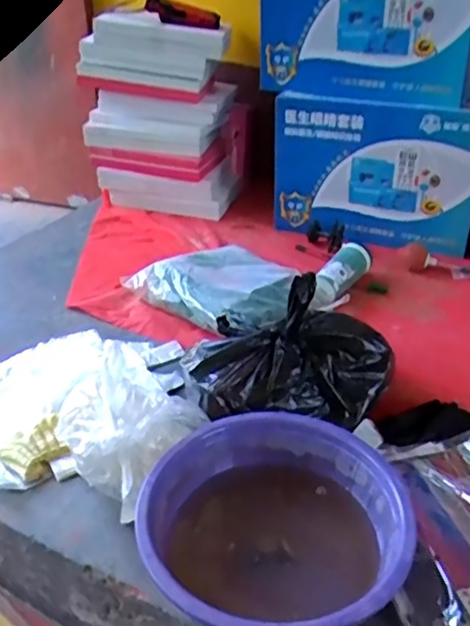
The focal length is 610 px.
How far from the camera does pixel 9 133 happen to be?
79.16 inches

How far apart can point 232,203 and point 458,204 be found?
55.2cm

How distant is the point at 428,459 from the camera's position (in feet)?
2.672

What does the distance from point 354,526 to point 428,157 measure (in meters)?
0.815

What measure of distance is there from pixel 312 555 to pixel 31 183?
5.777ft

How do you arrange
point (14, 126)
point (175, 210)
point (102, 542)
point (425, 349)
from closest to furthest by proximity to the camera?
1. point (102, 542)
2. point (425, 349)
3. point (175, 210)
4. point (14, 126)

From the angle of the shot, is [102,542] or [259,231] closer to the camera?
[102,542]

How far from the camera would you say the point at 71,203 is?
2026 millimetres

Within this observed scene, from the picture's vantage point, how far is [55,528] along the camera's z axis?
0.767 m

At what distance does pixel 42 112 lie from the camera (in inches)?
75.79

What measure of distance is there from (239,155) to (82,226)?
1.466 feet

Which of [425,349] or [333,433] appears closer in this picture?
[333,433]

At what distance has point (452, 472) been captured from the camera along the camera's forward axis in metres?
0.794

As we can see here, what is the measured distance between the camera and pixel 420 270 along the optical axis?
1306 mm

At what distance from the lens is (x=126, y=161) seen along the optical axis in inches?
60.56

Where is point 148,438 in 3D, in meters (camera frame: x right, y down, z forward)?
(-0.106, 0.155, 0.748)

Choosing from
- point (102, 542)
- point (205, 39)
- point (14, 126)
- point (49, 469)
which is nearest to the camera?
point (102, 542)

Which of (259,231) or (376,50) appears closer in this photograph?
(376,50)

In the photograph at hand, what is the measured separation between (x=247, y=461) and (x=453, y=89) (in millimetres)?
800

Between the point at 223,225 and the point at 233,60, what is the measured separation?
1.433ft

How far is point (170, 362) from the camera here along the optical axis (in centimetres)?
103.5

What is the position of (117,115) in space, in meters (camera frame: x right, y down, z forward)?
(-0.290, -0.487, 1.512)

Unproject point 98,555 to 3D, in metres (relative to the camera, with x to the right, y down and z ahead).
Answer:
(-0.162, 0.288, 0.724)
